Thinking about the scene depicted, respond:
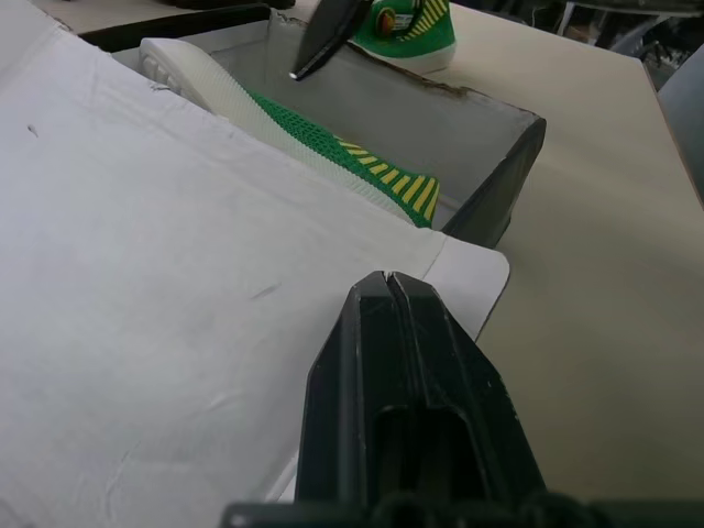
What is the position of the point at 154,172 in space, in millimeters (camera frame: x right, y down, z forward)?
(-53, -25, 115)

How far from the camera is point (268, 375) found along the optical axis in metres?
0.093

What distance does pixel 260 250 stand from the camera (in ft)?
0.364

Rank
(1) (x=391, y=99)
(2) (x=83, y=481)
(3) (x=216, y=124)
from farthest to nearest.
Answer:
(1) (x=391, y=99) > (3) (x=216, y=124) > (2) (x=83, y=481)

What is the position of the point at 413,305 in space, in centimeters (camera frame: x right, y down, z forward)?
(1.1, 0.7, 7.8)

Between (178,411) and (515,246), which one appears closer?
(178,411)

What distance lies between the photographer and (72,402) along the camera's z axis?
0.093m

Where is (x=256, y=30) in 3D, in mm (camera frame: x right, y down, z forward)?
(-50, -123, 225)

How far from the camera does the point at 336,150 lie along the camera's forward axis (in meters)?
0.148

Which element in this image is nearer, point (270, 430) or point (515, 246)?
point (270, 430)

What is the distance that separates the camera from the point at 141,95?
133 mm

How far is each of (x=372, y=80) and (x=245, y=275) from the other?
0.490ft

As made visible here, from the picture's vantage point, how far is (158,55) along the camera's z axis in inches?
5.42

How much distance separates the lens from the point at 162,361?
96mm

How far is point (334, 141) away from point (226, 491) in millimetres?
112

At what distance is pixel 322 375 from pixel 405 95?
0.177 m

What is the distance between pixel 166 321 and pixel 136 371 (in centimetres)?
1.3

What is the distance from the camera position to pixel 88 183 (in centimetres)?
11.4

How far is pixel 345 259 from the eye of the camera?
110 millimetres

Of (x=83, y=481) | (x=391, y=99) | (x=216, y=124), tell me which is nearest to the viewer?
(x=83, y=481)

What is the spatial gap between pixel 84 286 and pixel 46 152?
0.047m

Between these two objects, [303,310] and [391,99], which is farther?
[391,99]

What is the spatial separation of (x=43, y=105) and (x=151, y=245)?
2.72 inches
